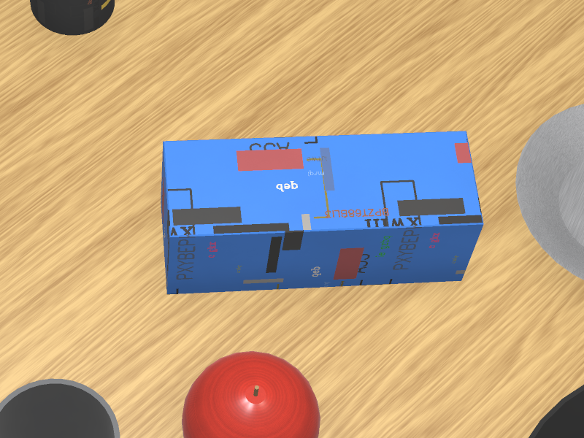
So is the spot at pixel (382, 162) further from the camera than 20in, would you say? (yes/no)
yes
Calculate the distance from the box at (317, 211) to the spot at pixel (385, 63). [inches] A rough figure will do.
roughly 8in
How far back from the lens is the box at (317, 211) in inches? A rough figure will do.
roughly 38in
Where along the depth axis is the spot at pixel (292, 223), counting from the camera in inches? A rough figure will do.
roughly 38in
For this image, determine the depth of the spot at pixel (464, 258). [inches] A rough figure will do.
roughly 40in
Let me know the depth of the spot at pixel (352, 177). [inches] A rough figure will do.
roughly 39in
